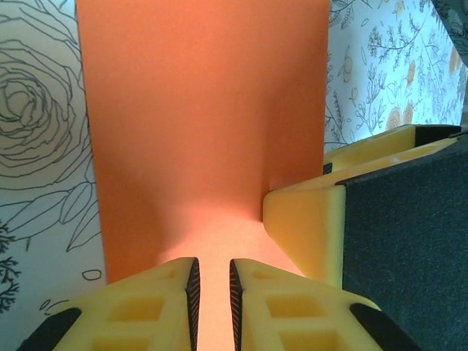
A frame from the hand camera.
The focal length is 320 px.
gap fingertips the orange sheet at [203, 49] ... 67 mm
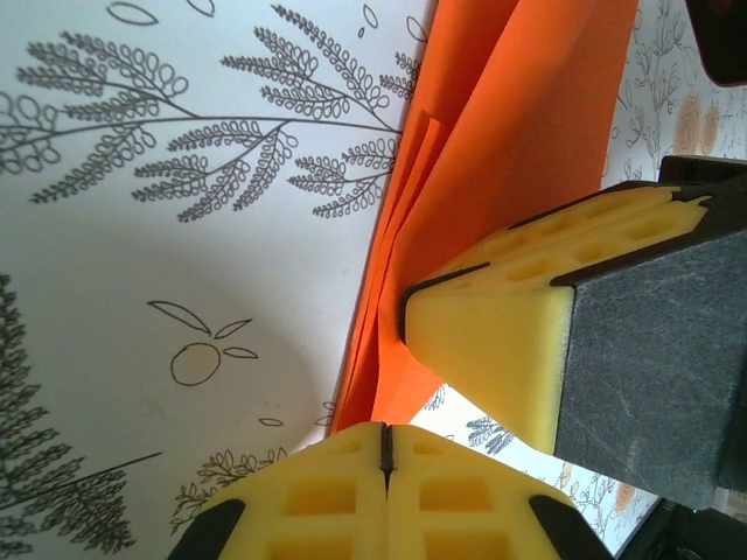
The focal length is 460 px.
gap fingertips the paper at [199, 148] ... 67 mm
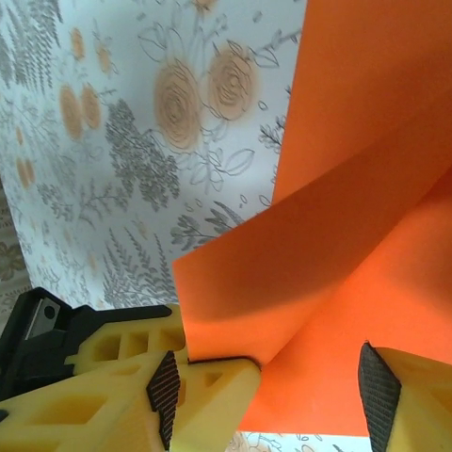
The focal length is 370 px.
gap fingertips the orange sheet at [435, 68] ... 86 mm
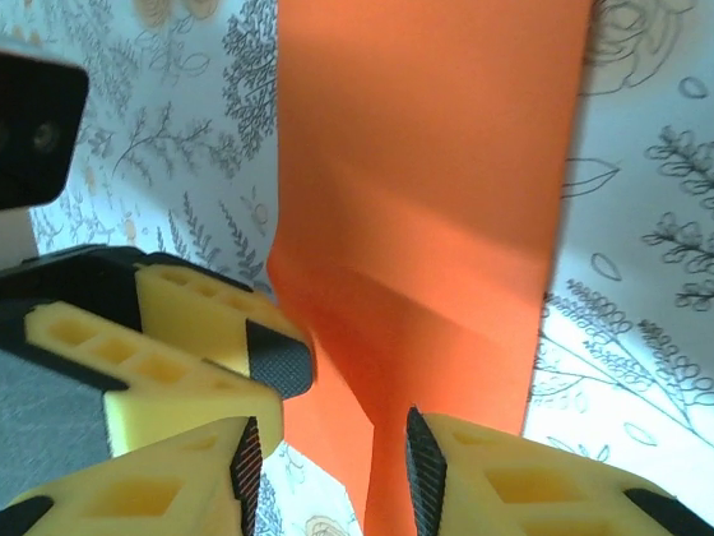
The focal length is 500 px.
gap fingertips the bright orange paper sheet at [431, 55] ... 92 mm
